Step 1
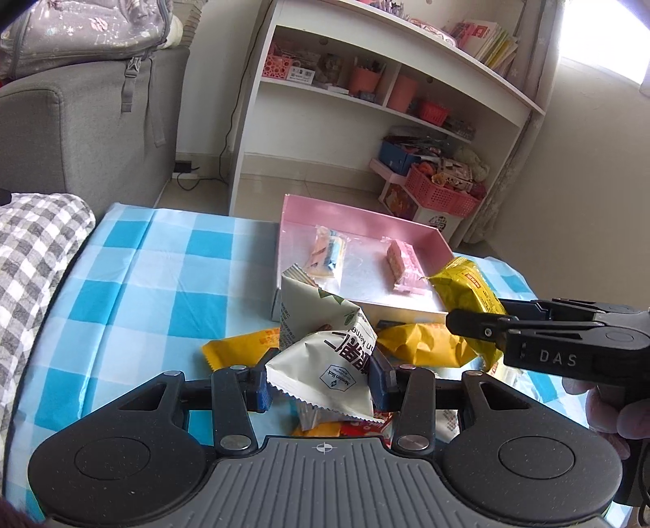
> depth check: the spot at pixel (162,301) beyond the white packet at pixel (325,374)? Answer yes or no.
Yes.
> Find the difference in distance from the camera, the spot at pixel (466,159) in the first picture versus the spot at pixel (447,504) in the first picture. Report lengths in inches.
Roughly 41.1 inches.
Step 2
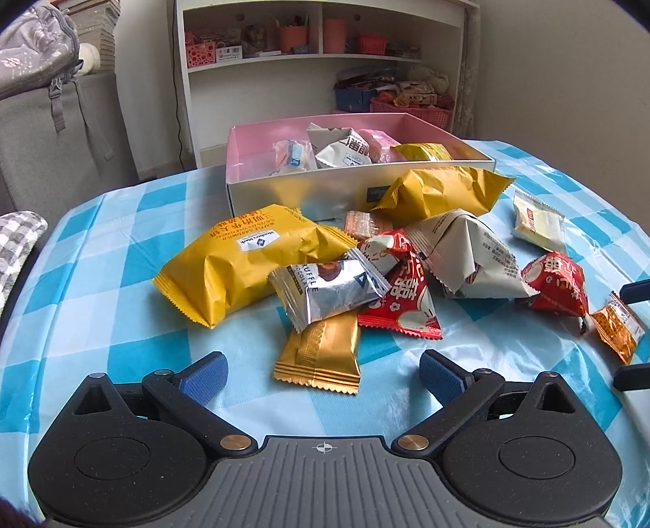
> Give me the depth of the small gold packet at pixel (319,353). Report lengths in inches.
Roughly 5.8 inches.
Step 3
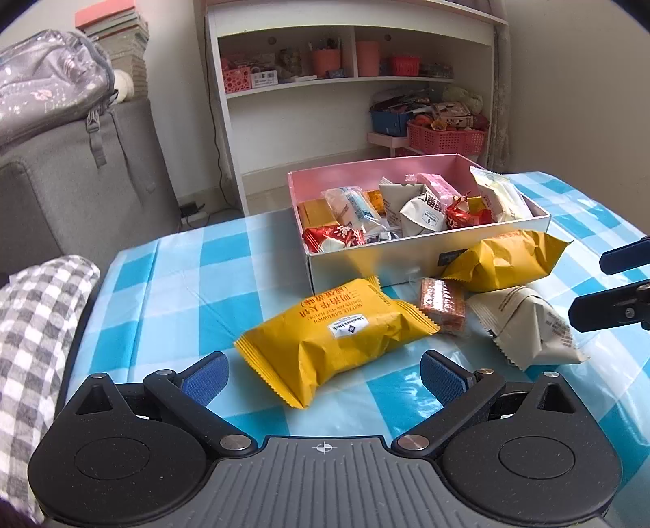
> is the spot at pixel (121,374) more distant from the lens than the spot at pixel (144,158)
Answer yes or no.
No.
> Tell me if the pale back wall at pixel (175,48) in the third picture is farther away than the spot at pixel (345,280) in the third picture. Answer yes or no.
Yes.
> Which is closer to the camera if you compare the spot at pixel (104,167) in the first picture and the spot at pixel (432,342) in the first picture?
The spot at pixel (432,342) in the first picture.
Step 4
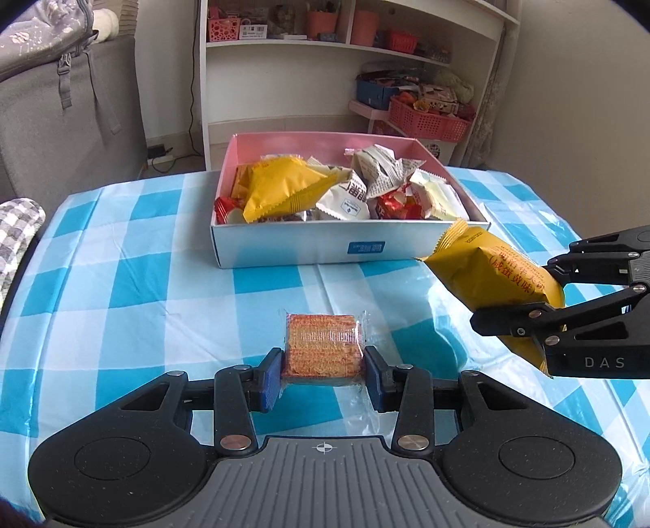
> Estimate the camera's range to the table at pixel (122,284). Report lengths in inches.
Roughly 8.5 inches.
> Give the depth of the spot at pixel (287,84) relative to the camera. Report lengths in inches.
Roughly 40.7 inches.
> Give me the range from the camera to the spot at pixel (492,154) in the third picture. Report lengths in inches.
Roughly 40.2 inches.
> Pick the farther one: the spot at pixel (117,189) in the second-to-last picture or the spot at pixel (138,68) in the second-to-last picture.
The spot at pixel (138,68) in the second-to-last picture.
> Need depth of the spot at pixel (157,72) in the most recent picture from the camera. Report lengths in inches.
Roughly 29.7 inches.
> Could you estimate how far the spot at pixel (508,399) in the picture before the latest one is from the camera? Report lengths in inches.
Roughly 3.1 inches.
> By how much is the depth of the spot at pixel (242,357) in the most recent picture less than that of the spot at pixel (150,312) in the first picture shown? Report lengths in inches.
2.4 inches.
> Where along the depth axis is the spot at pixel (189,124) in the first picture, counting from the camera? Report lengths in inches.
Roughly 37.5 inches.
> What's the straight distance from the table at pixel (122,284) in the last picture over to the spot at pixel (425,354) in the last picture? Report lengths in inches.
Roughly 9.9 inches.
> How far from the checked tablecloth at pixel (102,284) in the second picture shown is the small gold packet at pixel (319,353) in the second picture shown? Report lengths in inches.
Roughly 7.0 inches.
